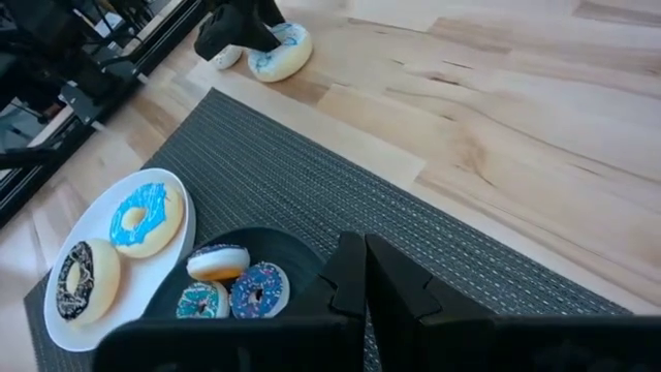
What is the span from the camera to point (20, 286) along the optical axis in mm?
434

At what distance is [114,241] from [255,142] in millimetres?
177

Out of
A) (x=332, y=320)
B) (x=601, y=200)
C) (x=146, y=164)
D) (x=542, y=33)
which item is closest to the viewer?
(x=332, y=320)

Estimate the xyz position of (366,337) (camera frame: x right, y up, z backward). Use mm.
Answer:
(24, -103, -232)

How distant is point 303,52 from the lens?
0.392 m

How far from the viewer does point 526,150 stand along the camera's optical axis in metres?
0.249

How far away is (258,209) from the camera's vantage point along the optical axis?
1.071 ft

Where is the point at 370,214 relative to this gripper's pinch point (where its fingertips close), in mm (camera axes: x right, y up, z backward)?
(21, -3, -167)

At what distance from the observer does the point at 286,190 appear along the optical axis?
0.325m

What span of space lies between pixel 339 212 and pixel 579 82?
0.214 m

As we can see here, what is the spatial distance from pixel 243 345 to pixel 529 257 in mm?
227

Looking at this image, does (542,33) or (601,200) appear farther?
(542,33)

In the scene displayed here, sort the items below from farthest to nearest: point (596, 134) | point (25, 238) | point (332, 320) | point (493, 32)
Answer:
point (25, 238) → point (493, 32) → point (596, 134) → point (332, 320)

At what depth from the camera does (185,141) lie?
0.435 meters

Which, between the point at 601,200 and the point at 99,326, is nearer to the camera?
the point at 601,200

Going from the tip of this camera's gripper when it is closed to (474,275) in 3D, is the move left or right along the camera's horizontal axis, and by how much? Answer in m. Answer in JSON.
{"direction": "right", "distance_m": 0.084}

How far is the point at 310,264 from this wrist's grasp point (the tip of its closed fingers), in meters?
0.157

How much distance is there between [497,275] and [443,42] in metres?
0.233

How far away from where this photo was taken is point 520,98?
271 mm

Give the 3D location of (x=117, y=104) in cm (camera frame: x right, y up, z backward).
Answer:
(-36.1, 14.1, -56.0)

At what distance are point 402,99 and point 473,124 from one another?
0.074 meters

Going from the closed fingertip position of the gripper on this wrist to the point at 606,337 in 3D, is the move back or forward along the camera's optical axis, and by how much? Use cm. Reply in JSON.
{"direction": "back", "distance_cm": 7.4}

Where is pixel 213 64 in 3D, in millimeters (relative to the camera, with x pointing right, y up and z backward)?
(-173, 181, -489)

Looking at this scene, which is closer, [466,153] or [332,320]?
[332,320]

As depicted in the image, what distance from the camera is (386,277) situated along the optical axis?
7.6 cm

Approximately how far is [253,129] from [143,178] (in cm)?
14.0

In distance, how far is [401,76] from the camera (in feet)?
1.099
